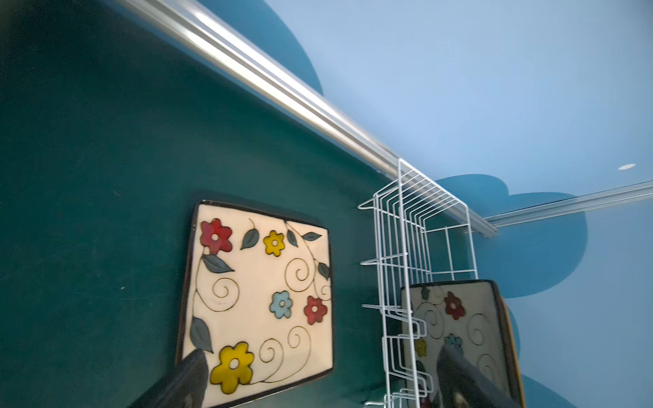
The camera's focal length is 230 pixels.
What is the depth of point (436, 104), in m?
0.384
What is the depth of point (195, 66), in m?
0.304
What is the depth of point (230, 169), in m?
0.309
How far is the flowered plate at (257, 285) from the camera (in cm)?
31.5
